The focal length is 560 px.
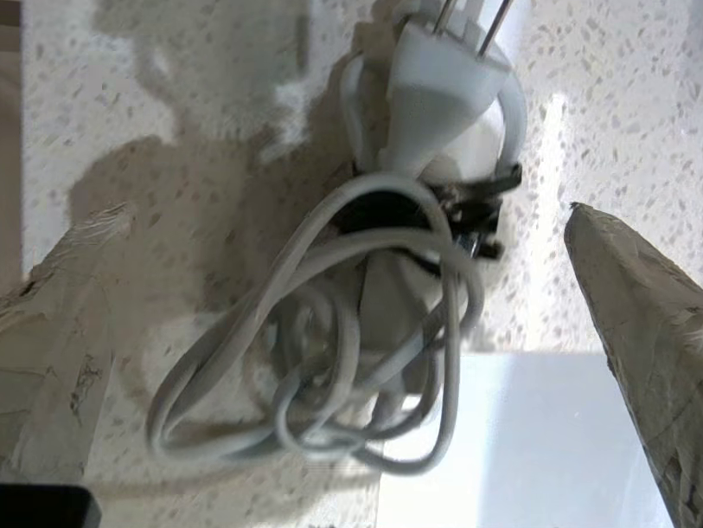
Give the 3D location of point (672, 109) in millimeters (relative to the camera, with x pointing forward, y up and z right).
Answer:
(248, 66, 136)

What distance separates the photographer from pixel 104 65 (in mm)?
192

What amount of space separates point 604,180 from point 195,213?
0.170m

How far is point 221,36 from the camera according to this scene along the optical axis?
0.202m

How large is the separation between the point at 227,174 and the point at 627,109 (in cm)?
16.8

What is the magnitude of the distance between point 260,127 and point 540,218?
0.121m

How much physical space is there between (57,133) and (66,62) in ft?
0.081

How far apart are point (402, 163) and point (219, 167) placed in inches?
2.77

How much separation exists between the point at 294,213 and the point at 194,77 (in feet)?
0.204

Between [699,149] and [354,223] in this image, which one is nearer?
[354,223]

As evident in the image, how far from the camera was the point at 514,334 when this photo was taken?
0.814 ft

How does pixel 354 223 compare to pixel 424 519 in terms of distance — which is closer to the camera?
pixel 354 223

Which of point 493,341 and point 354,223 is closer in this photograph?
point 354,223

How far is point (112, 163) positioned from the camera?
0.649ft

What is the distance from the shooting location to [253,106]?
209mm

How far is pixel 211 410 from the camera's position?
0.668ft

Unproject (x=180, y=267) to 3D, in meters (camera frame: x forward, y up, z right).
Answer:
(0.209, -0.001, -0.065)

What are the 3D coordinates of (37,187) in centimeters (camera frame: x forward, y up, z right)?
(19.2, 2.7, -11.2)

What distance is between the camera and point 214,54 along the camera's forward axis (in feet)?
0.665

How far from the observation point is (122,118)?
0.645ft

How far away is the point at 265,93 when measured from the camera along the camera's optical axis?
0.209 meters
